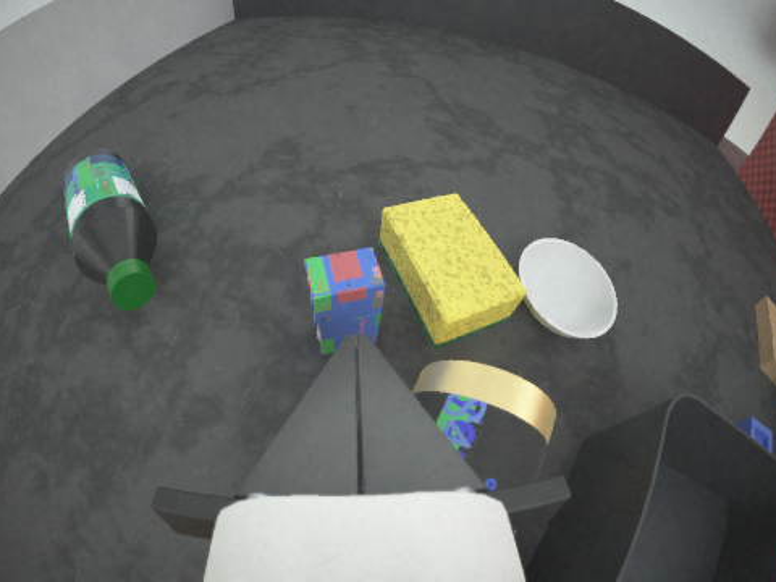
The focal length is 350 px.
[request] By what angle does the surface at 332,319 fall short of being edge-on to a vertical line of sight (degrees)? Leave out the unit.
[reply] 0
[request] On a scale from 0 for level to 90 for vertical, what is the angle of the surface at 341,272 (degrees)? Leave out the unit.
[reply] 0
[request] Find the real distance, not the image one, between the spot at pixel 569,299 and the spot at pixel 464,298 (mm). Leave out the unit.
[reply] 102
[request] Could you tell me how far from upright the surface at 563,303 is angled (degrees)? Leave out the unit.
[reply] 90
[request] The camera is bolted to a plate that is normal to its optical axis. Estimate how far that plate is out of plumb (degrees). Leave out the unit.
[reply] 56
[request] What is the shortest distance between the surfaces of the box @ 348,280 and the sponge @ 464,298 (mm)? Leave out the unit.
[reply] 27
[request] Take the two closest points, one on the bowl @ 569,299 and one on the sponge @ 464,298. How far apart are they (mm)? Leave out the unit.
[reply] 5
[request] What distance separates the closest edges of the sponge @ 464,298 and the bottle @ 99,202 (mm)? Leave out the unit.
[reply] 148
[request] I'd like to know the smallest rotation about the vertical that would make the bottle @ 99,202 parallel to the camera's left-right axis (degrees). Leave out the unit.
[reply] 46
